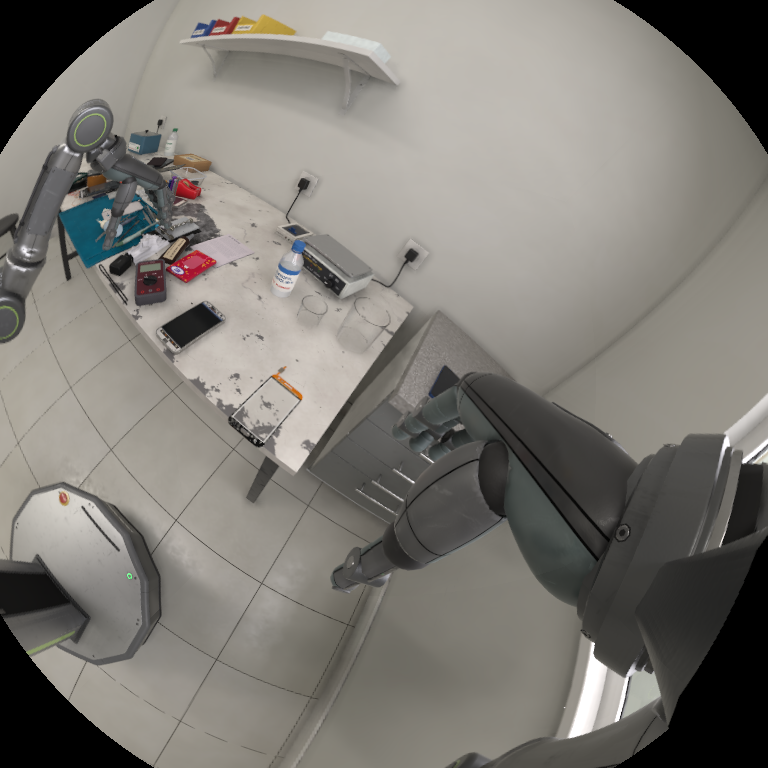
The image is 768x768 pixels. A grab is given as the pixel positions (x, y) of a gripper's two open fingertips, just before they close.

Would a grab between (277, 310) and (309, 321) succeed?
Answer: No

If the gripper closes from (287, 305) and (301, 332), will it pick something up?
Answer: No

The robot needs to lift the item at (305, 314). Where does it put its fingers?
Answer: [[292, 310], [323, 327]]

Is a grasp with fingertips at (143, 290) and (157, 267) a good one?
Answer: No

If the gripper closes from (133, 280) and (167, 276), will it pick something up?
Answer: Yes

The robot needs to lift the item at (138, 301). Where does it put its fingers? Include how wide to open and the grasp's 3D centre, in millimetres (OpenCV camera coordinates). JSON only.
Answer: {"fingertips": [[132, 285], [168, 279]], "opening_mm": 90, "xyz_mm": [-508, -221, 401]}

